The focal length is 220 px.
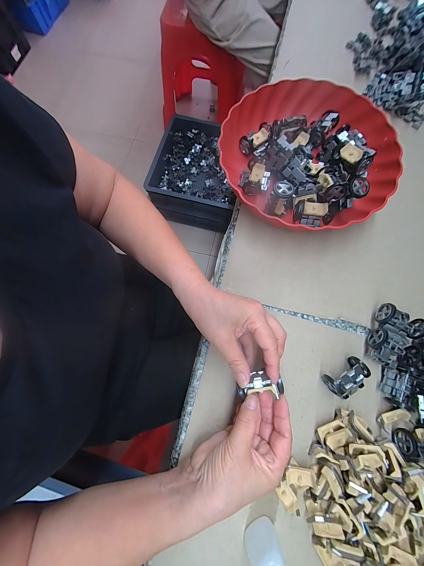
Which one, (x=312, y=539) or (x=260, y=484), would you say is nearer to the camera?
(x=260, y=484)

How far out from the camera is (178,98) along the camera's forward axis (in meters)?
1.535

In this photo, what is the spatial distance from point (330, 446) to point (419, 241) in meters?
0.315

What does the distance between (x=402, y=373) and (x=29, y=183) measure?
1.414ft

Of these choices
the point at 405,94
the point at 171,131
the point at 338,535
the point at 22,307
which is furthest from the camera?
the point at 171,131

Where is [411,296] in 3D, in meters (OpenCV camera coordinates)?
(0.276, 0.019, 0.316)

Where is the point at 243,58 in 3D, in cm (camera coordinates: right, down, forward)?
(12.5, -89.3, 89.9)

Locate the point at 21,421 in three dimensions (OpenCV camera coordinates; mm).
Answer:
(-135, 97, 149)

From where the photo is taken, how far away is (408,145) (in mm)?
386

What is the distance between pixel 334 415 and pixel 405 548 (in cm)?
12.3

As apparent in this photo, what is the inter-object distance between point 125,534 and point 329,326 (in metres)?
0.317

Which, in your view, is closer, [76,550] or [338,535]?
[76,550]

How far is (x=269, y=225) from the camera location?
33.0 cm

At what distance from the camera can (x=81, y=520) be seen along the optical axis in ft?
0.708

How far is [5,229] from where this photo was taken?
138mm

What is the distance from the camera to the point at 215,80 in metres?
1.481

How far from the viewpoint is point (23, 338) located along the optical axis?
0.151 meters

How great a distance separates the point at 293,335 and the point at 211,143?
111.8 cm

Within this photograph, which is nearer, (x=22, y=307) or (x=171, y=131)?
(x=22, y=307)

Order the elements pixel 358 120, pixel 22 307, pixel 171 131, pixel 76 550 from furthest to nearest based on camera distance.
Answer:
pixel 171 131 > pixel 358 120 > pixel 76 550 > pixel 22 307

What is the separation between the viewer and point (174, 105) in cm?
152.9

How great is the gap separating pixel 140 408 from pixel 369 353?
0.344 m

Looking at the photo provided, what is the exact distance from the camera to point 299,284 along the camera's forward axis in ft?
1.044
